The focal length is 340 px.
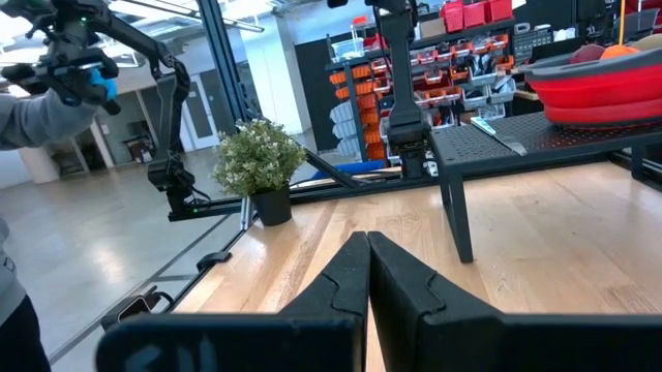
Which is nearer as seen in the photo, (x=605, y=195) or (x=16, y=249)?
(x=605, y=195)

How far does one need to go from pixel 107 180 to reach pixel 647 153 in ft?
20.852

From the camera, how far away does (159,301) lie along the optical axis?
47.8 cm

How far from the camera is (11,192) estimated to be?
5.163 meters

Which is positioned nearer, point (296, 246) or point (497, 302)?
point (497, 302)

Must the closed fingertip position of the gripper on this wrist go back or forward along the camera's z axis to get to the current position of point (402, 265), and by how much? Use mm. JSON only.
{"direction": "back", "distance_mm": 31}

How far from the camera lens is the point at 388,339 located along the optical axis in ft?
0.256

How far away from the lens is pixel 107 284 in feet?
8.366

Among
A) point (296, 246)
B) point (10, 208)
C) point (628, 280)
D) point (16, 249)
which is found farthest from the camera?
point (10, 208)

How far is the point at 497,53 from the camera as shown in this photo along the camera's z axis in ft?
6.970

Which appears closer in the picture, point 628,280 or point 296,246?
point 628,280

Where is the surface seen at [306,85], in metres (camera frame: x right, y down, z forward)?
(-0.375, -1.502, 4.874)

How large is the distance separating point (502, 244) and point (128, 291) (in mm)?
2640

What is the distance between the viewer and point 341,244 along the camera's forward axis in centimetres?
55.7

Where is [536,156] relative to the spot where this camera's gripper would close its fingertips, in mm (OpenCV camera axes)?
(217, -54, 260)

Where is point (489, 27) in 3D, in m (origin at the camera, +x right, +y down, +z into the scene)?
(0.965, -0.985, 2.028)

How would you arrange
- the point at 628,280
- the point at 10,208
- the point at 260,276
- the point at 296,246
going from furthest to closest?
the point at 10,208 > the point at 296,246 > the point at 260,276 > the point at 628,280

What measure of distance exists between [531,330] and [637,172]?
2.332 ft

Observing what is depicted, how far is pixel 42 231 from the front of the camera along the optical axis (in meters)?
4.320

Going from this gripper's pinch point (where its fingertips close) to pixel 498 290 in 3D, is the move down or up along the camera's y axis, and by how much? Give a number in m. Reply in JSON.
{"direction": "down", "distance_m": 0.096}

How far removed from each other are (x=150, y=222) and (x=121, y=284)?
148.8 centimetres

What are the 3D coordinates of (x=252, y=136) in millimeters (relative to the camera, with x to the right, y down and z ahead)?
(-146, -94, 615)

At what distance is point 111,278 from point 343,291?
320.0cm

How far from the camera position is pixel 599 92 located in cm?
35.3

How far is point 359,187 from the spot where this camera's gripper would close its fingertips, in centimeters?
64.9

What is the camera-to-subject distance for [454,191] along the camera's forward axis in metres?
0.400

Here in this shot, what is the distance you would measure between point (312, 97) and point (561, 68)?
4.730 m
